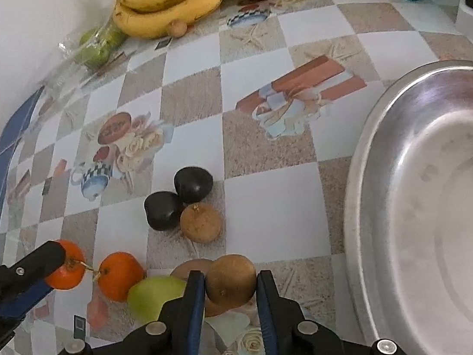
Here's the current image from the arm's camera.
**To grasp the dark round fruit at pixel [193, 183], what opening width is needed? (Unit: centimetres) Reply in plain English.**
To grasp the dark round fruit at pixel [193, 183], the gripper must open about 2.6 centimeters.

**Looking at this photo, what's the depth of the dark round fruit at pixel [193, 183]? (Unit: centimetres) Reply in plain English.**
From where the picture was taken, the dark round fruit at pixel [193, 183] is about 17.4 centimeters away.

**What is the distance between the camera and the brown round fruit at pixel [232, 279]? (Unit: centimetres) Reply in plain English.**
The brown round fruit at pixel [232, 279] has a depth from the camera of 11.7 centimeters.

